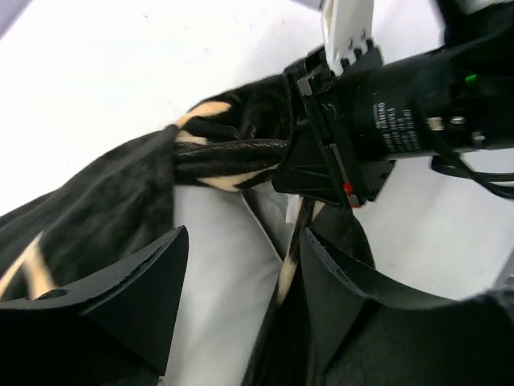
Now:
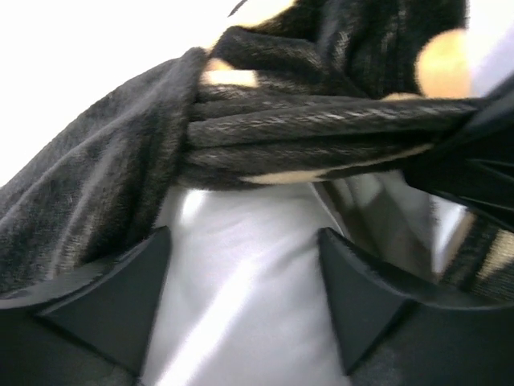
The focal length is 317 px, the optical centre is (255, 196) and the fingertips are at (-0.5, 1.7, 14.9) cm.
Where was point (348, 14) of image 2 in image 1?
[255, 118]
